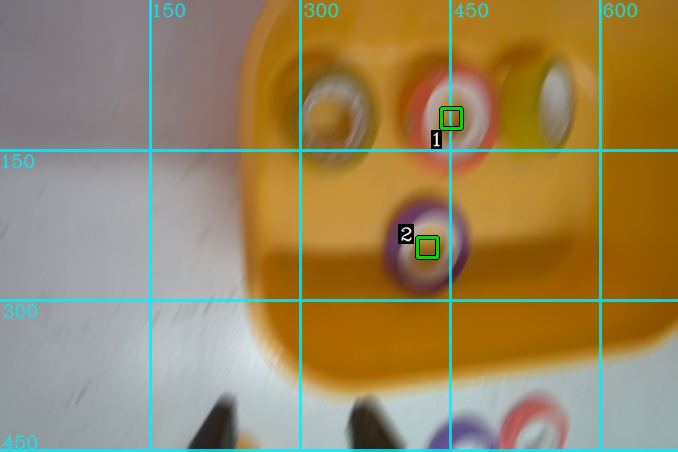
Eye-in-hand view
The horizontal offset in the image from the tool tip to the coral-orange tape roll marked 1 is 9 cm to the right.
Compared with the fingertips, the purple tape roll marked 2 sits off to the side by 9 cm to the right.
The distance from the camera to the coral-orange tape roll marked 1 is 20 cm.
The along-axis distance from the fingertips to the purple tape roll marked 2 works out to 12 cm.
